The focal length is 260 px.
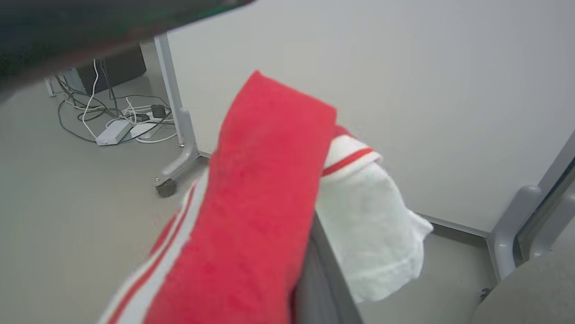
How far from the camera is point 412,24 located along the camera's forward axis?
47.9cm

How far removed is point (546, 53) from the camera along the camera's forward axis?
0.420 m

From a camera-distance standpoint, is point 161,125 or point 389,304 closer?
point 389,304

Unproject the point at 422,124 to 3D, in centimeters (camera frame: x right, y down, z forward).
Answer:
(29.8, -8.2, 56.9)

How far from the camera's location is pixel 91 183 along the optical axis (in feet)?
2.927

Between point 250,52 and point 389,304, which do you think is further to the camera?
point 250,52

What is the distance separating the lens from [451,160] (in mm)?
585

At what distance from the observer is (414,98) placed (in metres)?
0.547

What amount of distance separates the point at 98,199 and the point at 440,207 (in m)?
1.044

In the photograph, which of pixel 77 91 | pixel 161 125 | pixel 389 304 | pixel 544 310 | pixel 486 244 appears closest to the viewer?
pixel 544 310

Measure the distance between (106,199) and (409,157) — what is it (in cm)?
93.4

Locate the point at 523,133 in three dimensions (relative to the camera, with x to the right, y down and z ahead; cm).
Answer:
(46.8, -5.7, 49.8)

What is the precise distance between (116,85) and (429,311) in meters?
2.056

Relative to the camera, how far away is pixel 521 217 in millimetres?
583

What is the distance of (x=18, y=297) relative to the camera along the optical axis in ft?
1.841

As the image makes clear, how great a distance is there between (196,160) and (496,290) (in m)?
0.946

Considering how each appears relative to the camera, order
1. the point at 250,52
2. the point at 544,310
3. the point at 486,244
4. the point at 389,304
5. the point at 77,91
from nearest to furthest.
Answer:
the point at 544,310
the point at 389,304
the point at 250,52
the point at 486,244
the point at 77,91

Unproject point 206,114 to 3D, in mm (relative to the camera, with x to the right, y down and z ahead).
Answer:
(-263, -154, 820)

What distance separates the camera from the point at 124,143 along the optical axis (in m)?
1.106

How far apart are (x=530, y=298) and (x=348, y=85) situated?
47.8cm

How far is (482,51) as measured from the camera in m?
0.457

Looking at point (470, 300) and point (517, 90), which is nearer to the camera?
point (517, 90)

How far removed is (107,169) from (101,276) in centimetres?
49.3
